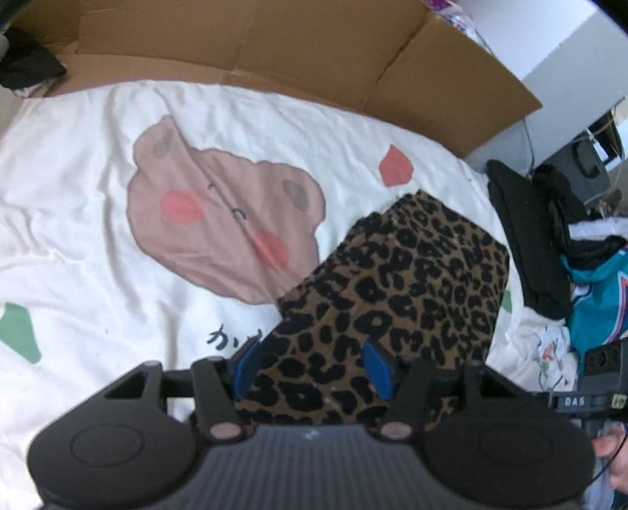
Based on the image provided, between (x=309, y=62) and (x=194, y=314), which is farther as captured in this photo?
(x=309, y=62)

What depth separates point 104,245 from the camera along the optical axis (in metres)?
0.172

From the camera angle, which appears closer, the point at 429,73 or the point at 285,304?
the point at 285,304

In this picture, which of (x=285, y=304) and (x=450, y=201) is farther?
(x=450, y=201)

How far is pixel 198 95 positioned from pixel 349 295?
27.7 centimetres

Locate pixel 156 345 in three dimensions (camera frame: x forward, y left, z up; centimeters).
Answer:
(16.5, 10.2, -4.9)

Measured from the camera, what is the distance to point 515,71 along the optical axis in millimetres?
302

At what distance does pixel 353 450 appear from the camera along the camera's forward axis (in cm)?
4.8

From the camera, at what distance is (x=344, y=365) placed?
185 millimetres

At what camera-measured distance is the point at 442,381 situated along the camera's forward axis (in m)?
0.079

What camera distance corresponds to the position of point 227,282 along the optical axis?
0.673 ft

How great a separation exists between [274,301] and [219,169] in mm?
128

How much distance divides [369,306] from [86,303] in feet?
0.676

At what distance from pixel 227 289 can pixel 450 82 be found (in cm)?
42.5

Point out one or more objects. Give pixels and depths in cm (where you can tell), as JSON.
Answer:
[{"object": "leopard-print garment", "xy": [412, 290], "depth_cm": 22.5}, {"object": "teal garment", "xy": [597, 306]}, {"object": "white bedspread", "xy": [79, 220], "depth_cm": 16.9}]

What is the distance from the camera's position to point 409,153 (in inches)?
14.38

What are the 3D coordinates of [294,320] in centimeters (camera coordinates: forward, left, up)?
(18.7, 1.1, -3.2)

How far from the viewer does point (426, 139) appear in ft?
1.298
